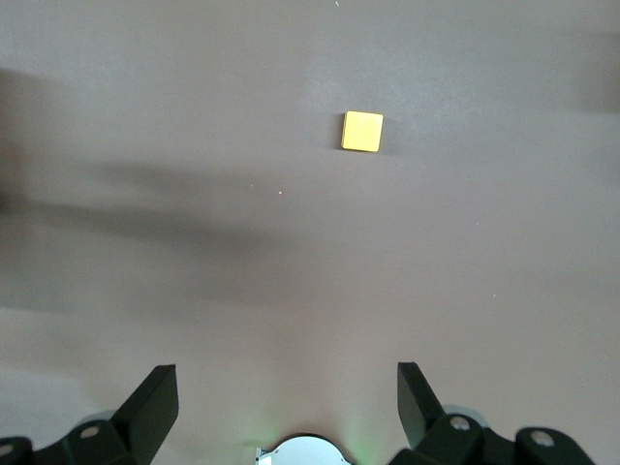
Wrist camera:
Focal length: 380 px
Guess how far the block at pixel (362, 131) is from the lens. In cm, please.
50.9 cm
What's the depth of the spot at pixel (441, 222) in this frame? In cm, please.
58.5 cm
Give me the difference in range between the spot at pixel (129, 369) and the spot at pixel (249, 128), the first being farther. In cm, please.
12.4 cm
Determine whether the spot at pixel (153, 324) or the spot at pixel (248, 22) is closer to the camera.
The spot at pixel (248, 22)
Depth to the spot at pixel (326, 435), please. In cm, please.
70.5 cm
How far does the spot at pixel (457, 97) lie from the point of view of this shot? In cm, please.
53.4 cm
